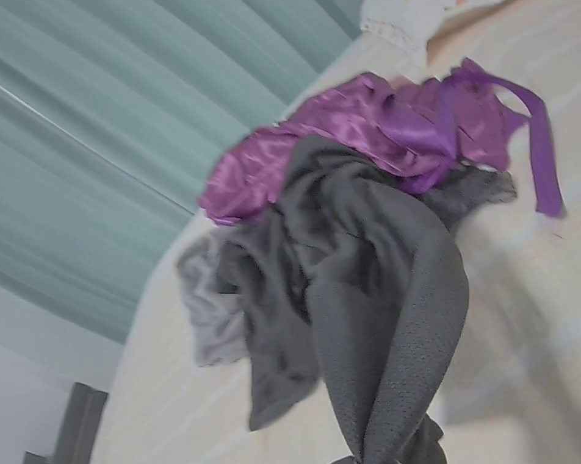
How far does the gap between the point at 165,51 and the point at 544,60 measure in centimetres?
145.3

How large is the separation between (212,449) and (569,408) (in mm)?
374

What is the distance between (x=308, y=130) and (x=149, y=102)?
137.0 cm

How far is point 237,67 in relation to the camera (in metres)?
1.349

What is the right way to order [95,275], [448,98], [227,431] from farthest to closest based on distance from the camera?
[95,275], [227,431], [448,98]

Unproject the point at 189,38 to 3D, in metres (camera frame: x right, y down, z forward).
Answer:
(-0.446, -0.823, 1.274)

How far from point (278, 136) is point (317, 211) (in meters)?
0.146

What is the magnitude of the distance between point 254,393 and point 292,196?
196 mm

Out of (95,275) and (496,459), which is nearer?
(496,459)

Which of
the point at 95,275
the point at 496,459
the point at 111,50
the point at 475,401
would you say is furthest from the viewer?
the point at 95,275

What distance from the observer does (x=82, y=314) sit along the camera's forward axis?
7.870 feet

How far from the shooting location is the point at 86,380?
223.0 centimetres

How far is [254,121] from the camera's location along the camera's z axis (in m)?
1.490

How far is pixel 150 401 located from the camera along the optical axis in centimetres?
62.1

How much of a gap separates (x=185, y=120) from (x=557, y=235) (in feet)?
5.197

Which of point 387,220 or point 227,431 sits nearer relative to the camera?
point 387,220

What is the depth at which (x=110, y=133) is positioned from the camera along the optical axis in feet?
4.995

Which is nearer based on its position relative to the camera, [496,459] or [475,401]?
[496,459]

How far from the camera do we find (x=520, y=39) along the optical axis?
0.298 m

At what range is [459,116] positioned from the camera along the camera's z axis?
0.821ft

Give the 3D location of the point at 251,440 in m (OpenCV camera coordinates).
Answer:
(-0.047, 0.206, 0.278)

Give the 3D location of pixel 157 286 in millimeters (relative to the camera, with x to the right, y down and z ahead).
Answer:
(-572, 214, 1316)

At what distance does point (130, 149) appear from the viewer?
157.6 cm
